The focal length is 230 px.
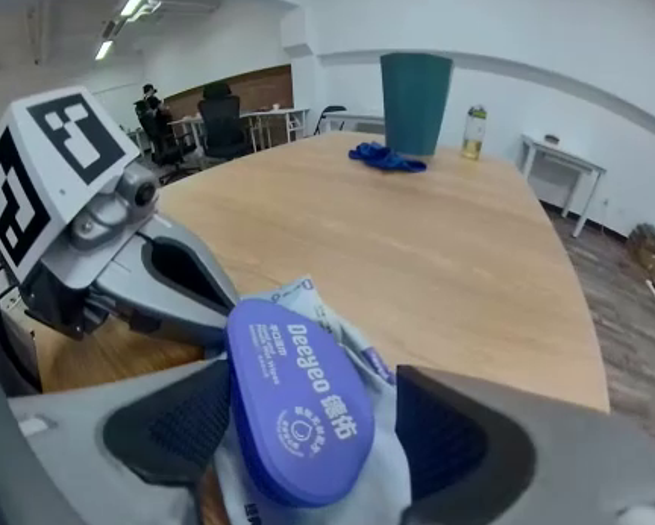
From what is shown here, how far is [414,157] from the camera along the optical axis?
2.021 ft

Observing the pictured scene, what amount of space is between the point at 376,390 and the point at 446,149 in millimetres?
888

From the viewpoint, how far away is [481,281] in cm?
22.7

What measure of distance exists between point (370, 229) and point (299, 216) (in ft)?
0.355

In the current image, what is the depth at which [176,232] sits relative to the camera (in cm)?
15.4

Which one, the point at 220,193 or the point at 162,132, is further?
the point at 162,132

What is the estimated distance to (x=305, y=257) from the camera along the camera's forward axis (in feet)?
0.849

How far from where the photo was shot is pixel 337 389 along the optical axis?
0.103 metres

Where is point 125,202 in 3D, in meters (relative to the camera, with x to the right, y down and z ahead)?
(-0.123, -0.036, 0.107)

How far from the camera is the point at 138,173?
0.110 m

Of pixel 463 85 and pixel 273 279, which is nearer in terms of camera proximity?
pixel 273 279

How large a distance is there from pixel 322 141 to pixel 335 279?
28.38 inches

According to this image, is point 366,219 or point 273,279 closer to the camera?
point 273,279

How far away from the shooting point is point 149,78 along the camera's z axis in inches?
146.04

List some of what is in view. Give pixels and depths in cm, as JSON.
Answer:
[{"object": "blue lid", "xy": [299, 392], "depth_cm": 9.4}]

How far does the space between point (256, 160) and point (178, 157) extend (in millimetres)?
3066

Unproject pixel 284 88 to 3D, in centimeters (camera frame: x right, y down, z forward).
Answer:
(-59.9, -252.3, 277.0)

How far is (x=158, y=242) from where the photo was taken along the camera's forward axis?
135 mm
